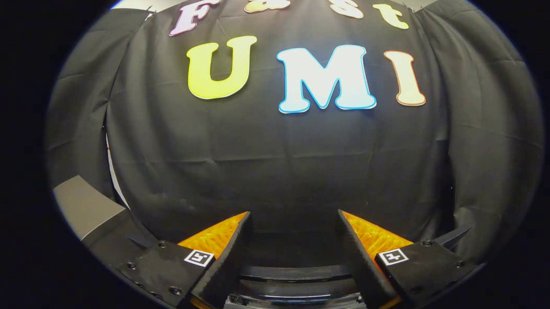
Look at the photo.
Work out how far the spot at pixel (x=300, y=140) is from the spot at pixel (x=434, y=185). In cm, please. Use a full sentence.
Taking depth into account, the spot at pixel (x=300, y=140) and the spot at pixel (x=434, y=185) are 69.2 centimetres apart.
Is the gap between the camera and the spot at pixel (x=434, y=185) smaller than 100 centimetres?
Yes.
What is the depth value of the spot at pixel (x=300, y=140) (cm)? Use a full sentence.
Seen from the camera, the spot at pixel (x=300, y=140) lies at a depth of 58.7 centimetres.
